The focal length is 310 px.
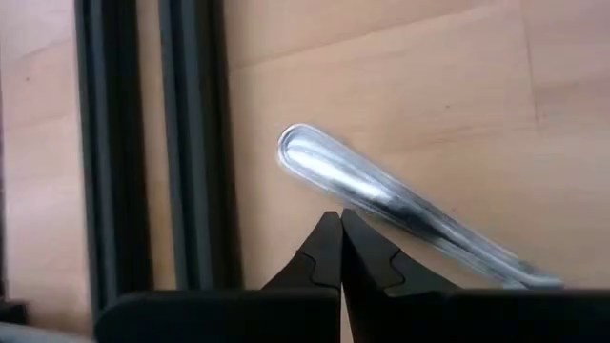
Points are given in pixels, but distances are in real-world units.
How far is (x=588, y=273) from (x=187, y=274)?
0.14m

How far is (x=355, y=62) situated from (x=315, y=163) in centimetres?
4.2

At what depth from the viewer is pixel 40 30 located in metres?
0.18

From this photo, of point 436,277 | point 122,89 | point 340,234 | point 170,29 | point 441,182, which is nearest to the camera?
point 436,277

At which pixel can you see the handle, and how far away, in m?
[367, 191], 0.113 m

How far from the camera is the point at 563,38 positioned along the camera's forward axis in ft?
0.31

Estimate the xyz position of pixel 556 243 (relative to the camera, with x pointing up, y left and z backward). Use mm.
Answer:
(-21, -76, -94)

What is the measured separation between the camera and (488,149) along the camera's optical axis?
101 mm

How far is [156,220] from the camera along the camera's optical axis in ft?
0.51

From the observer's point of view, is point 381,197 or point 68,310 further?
point 68,310

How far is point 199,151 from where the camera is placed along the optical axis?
0.404 feet

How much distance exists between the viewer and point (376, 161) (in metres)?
0.11

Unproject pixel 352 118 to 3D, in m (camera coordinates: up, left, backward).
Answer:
(0.021, -0.017, -0.118)

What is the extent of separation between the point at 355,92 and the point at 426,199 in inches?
1.85

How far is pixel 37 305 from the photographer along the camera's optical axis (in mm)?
185

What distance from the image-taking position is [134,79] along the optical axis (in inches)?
6.21

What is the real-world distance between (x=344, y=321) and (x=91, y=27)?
17.7 cm
